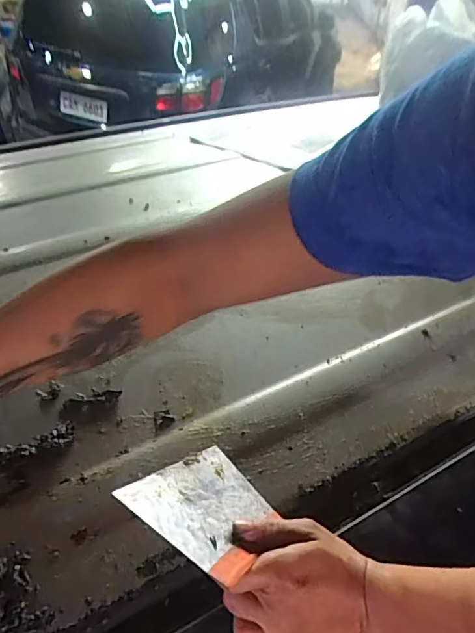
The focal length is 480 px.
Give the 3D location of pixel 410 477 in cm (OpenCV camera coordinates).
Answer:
(17.7, 16.5, 48.8)

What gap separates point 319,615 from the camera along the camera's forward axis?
35.0cm

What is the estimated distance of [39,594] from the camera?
372mm

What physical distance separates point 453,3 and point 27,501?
1.37m

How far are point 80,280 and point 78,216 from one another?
1.515ft

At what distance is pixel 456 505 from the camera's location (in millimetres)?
461

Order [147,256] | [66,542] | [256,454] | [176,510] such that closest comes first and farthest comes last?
[147,256] < [176,510] < [66,542] < [256,454]

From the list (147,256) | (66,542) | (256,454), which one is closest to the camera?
(147,256)

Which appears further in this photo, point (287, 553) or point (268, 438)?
point (268, 438)

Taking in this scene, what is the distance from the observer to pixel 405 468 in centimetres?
49.1

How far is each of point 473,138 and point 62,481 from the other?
1.363 feet

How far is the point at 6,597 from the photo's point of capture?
0.36 m

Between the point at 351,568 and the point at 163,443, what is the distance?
20.3 cm

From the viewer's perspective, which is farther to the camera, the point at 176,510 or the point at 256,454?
the point at 256,454

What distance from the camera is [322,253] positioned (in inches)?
10.37

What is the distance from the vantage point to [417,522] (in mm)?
443

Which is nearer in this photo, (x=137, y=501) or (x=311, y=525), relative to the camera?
(x=137, y=501)

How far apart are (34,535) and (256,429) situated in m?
0.22

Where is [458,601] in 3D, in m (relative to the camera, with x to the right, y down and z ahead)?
(0.134, 0.172, 0.287)

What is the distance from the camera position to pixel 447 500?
1.511ft

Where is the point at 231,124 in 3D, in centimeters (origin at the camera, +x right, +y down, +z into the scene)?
(-1.6, -50.3, 124.3)

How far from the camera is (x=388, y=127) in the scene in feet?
0.75

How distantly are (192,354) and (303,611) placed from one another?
290 millimetres
